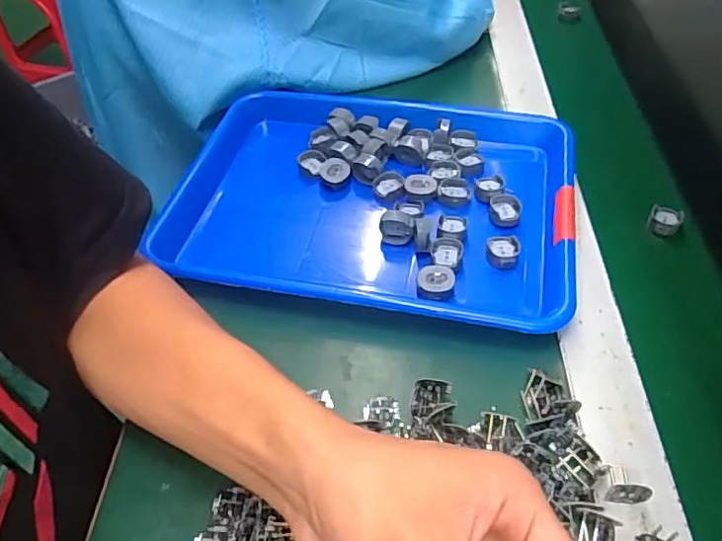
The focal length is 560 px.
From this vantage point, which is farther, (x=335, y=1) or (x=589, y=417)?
(x=335, y=1)

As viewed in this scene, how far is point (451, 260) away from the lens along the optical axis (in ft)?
1.429

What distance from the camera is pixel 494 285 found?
42.8 centimetres

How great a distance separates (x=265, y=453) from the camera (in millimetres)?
245

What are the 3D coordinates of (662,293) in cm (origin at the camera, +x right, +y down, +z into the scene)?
(29.3, 2.3, 53.5)

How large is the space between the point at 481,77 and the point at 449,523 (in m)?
0.554

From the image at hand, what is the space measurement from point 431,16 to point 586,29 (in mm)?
252

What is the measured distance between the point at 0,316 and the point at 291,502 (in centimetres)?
15.5

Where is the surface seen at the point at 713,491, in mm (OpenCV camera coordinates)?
(334, 209, 520)

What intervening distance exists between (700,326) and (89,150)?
0.529 meters

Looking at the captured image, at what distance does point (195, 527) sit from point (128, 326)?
0.411 feet

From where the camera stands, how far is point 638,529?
31.4cm

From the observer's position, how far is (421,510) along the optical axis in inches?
7.73

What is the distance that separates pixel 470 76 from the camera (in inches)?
25.24

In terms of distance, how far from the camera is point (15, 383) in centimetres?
26.6

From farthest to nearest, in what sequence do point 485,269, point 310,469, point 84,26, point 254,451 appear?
point 84,26 > point 485,269 > point 254,451 > point 310,469

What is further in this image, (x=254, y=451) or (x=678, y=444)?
(x=678, y=444)

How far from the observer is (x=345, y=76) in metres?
0.618

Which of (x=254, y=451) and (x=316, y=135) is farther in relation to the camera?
(x=316, y=135)

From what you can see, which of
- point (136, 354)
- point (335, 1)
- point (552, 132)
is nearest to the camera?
point (136, 354)

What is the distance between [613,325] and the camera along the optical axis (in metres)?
0.404

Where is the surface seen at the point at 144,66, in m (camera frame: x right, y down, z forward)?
(-0.225, -0.212, 0.590)

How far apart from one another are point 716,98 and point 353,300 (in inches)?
52.40
